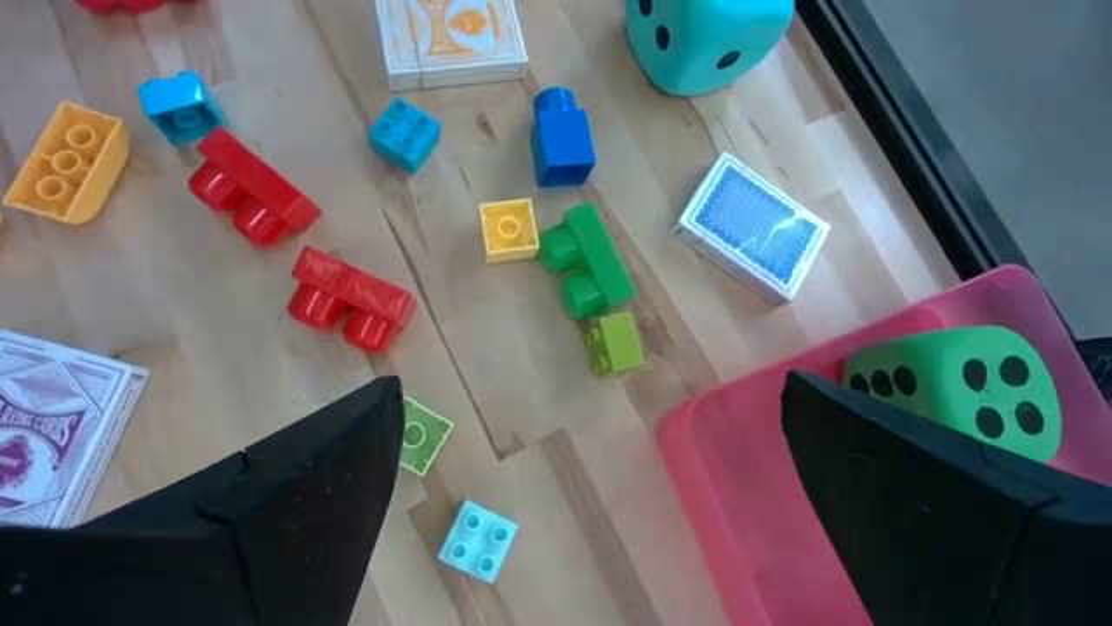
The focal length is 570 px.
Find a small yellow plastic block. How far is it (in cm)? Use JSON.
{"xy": [508, 228], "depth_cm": 34.5}
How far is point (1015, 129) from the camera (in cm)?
160.7
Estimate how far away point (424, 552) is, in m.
0.309
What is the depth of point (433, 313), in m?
0.341
